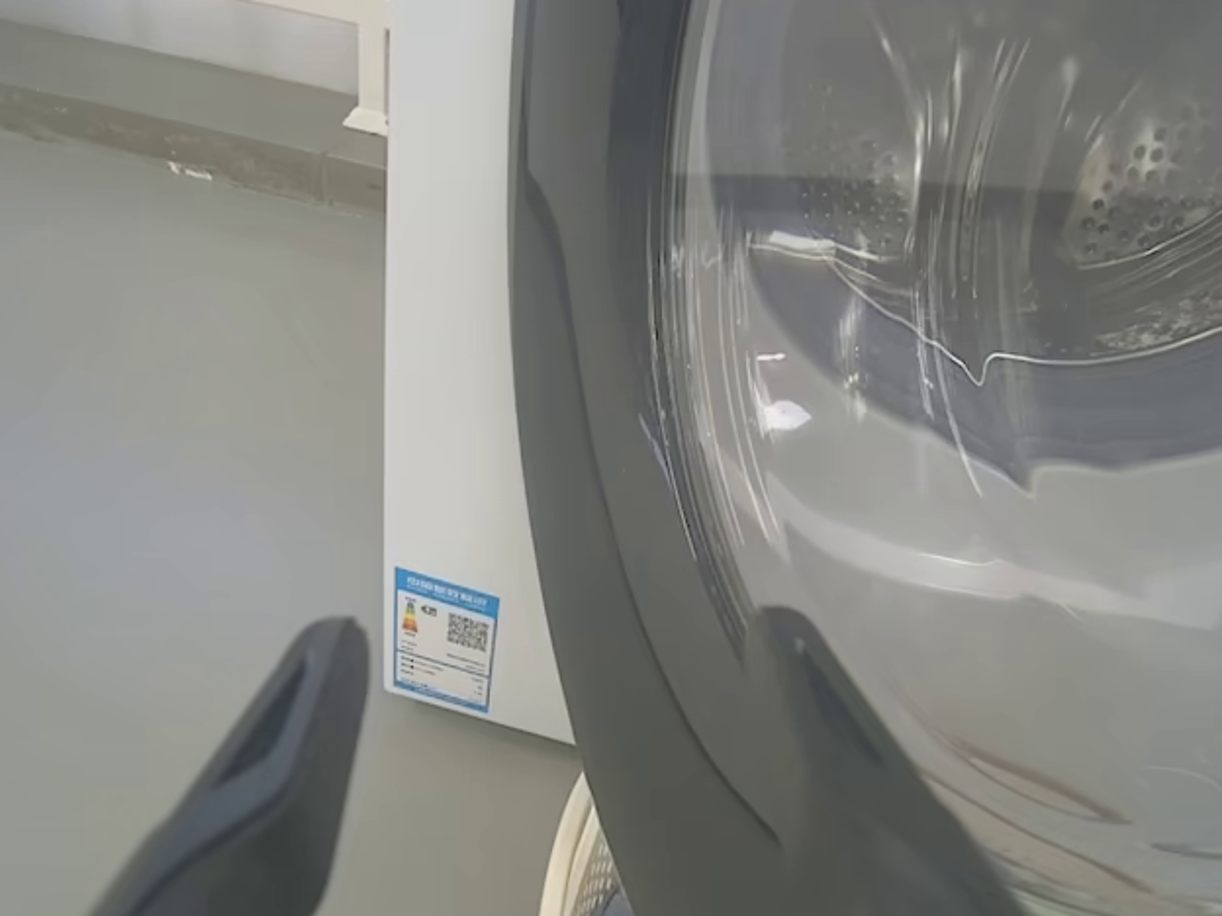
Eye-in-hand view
I want to know how far the blue label is from the camera. No need to be exact. That's 588 millimetres.
Teleop here, how wide is the blue label so I can set the jaws? No need to be exact. It measures about 64 millimetres.
